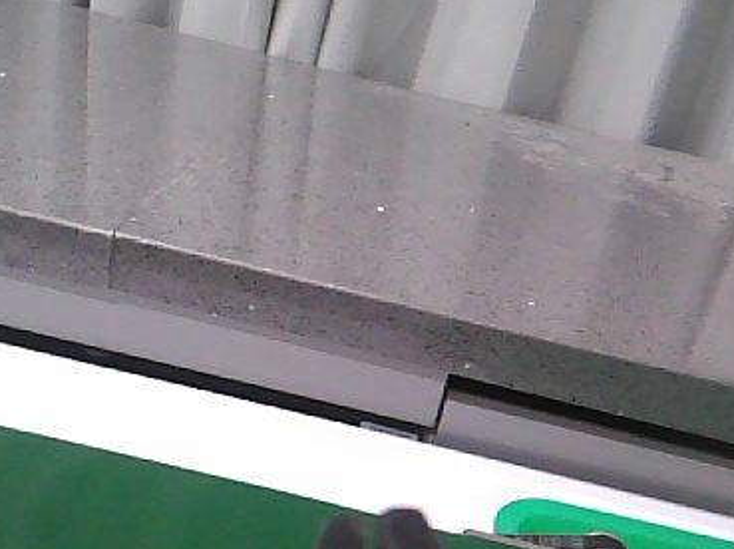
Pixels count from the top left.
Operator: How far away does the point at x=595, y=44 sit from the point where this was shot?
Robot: 45.6 in
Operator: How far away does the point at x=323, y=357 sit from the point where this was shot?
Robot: 24.7 in
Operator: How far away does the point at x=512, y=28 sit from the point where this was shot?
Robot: 43.8 in
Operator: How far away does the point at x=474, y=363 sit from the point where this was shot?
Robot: 23.8 in
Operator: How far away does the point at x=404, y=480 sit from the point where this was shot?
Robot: 23.2 in
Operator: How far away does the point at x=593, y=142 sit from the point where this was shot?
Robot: 43.7 in
